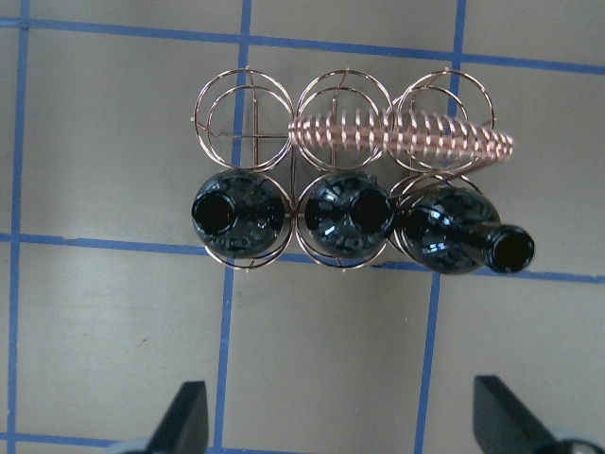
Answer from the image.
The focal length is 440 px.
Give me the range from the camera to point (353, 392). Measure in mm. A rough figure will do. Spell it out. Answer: Five hundred fourteen millimetres
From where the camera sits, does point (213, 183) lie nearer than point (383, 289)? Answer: Yes
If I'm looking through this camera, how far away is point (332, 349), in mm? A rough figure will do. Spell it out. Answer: Five hundred nine millimetres
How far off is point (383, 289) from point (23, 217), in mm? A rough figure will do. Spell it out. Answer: Four hundred eighteen millimetres
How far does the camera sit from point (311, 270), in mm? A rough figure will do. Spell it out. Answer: Five hundred two millimetres
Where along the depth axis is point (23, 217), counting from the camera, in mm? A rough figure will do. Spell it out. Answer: Four hundred ninety-three millimetres
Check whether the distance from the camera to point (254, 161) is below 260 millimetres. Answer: No
